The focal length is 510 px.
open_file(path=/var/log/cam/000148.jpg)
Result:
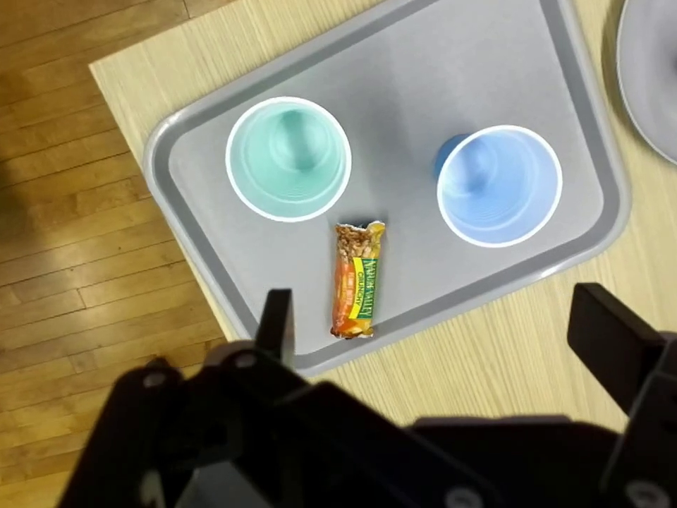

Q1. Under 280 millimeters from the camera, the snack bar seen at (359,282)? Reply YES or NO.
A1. NO

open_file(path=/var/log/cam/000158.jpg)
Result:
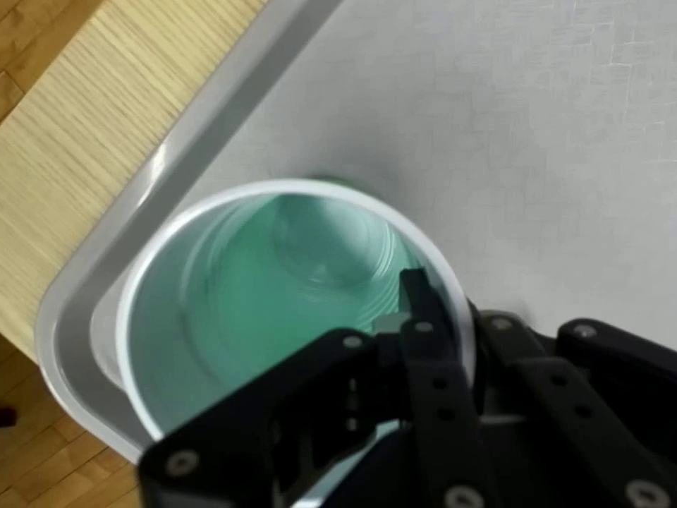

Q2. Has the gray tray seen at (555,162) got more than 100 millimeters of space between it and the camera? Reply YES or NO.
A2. YES

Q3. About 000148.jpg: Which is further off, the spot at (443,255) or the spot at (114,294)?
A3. the spot at (114,294)

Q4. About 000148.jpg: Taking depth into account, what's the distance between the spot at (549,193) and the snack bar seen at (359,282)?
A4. 196 millimeters

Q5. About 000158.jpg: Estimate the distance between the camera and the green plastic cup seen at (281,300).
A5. 228 millimeters

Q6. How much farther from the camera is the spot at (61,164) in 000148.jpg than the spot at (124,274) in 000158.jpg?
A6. 973 millimeters

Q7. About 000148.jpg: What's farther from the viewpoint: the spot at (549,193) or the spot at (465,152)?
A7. the spot at (465,152)

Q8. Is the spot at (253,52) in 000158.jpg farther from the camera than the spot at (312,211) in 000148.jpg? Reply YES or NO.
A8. NO

